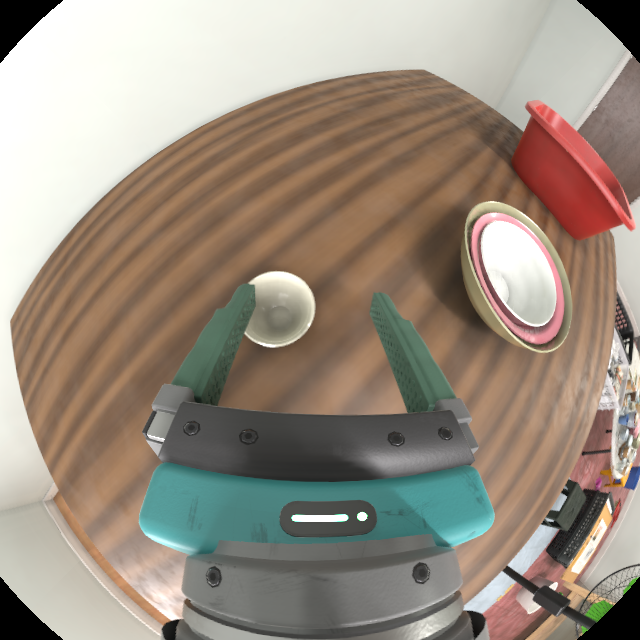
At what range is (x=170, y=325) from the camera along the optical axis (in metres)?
0.225

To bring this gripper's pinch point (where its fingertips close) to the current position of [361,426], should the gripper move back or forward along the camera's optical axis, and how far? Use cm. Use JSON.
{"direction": "back", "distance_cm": 10.8}

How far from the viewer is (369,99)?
364mm

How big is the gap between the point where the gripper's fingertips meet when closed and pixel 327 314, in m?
0.068

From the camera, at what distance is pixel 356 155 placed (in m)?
0.301

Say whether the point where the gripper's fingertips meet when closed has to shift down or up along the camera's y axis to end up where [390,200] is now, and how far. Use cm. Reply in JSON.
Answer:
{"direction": "up", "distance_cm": 13.6}

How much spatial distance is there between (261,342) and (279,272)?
0.061 m

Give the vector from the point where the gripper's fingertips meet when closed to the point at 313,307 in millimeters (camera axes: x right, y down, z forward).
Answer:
(-1, 4, 30)

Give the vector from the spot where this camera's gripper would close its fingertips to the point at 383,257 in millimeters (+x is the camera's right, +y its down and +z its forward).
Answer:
(72, -53, 87)

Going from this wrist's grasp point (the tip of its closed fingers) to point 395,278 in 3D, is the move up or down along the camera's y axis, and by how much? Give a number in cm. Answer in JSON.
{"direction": "up", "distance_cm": 2.9}

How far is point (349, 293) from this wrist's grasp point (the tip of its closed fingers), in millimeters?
82

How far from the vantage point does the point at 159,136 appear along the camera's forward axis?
0.296 metres

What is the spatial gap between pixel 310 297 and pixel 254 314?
0.055m

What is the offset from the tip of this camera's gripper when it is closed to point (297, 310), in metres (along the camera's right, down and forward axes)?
(-0.016, 0.006, 0.055)

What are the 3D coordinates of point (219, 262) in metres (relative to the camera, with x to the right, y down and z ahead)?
(-0.108, -0.062, 0.245)

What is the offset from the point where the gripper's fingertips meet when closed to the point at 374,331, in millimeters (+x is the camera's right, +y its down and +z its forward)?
(56, 25, 64)

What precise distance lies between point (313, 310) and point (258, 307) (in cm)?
5.6

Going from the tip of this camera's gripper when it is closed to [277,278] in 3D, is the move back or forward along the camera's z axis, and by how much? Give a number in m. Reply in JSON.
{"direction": "forward", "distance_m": 0.043}

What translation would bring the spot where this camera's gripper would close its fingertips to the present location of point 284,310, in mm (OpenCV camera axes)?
(-29, 6, 62)

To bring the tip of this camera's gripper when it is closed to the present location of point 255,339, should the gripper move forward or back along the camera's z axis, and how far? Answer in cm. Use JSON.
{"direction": "forward", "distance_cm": 2.2}
